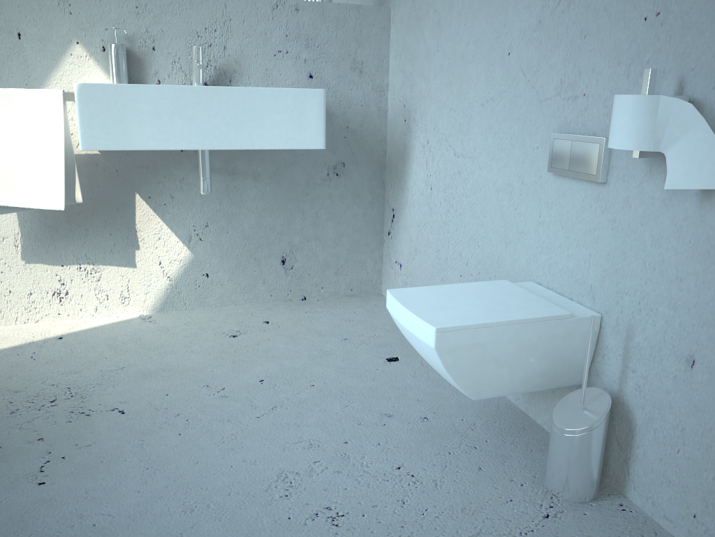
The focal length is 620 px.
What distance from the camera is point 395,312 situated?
150cm

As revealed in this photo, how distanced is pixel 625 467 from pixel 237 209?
172 centimetres

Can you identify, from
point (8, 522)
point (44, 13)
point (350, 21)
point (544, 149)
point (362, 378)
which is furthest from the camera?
point (350, 21)

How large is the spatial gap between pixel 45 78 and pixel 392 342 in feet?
5.11

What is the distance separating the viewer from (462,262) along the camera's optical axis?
6.86 ft

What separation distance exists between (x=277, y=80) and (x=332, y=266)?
2.66 ft

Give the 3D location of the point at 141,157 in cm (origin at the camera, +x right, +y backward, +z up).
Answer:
(-83, -237, 42)

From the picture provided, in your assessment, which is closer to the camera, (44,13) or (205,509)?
(205,509)

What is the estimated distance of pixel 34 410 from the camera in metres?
1.74

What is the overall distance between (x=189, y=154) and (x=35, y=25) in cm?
67

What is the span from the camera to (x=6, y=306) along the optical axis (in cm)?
235

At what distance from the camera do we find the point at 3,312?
2350 mm

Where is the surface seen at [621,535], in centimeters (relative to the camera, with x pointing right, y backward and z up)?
(55, -129, -56)

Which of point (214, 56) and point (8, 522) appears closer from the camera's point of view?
point (8, 522)

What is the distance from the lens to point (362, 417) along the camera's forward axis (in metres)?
1.75

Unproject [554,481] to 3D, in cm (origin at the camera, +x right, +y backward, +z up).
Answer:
(45, -141, -49)

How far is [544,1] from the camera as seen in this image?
5.19 feet

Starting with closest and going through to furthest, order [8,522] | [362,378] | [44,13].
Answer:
[8,522]
[362,378]
[44,13]

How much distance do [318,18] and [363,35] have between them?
0.20 m

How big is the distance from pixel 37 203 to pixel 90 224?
28cm

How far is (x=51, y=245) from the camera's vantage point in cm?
234

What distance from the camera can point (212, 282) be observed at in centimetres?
258

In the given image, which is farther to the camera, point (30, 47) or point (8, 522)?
point (30, 47)
